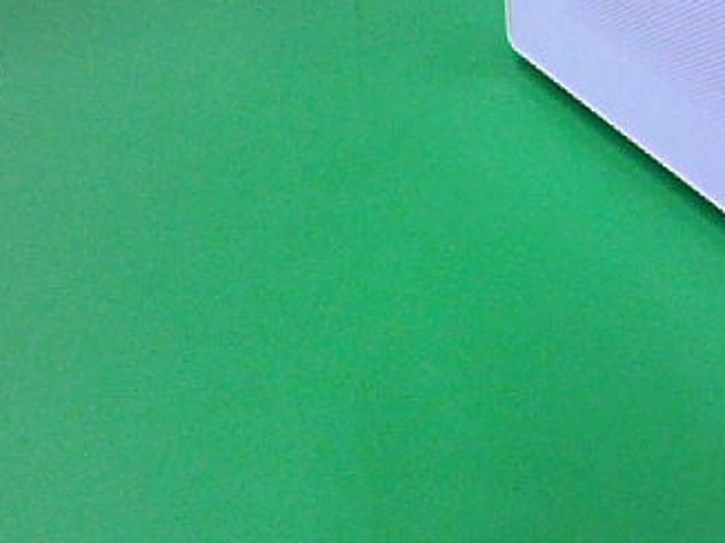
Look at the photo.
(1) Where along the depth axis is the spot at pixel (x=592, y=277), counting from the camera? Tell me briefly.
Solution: The depth of the spot at pixel (x=592, y=277) is 45 centimeters.
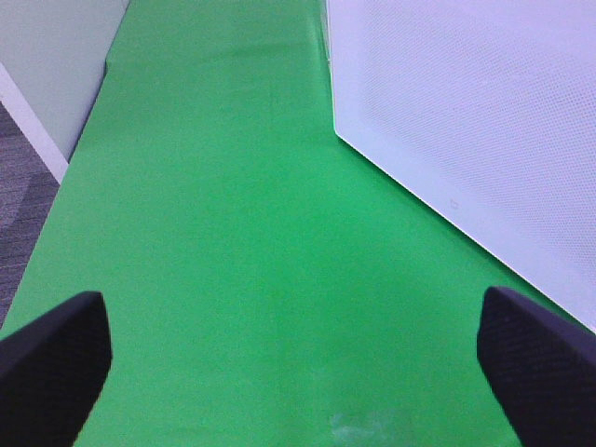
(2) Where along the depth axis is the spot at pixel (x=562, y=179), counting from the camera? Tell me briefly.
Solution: The depth of the spot at pixel (x=562, y=179) is 31 centimeters.
